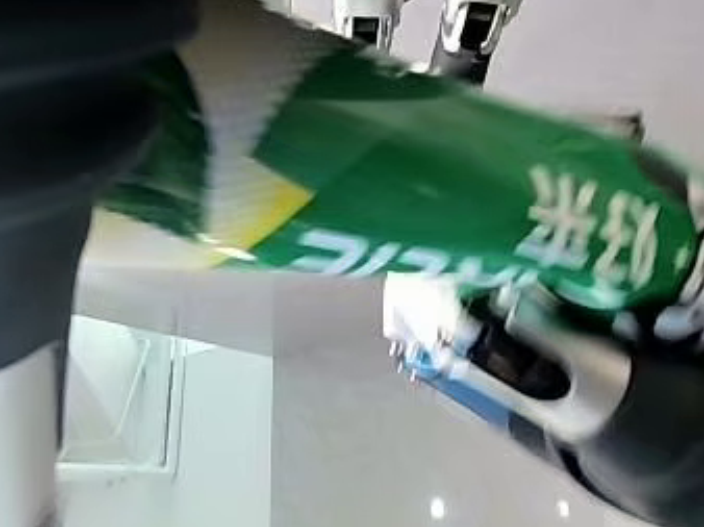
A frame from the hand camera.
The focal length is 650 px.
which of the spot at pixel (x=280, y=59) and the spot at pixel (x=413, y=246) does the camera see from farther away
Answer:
the spot at pixel (x=413, y=246)
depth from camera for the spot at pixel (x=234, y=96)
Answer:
10.9 centimetres
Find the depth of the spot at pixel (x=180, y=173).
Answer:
10.9 centimetres
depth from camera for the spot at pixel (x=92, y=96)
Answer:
6.3 centimetres
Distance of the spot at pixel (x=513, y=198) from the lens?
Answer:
14.6 centimetres
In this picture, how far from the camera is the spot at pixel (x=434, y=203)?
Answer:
13.4 centimetres
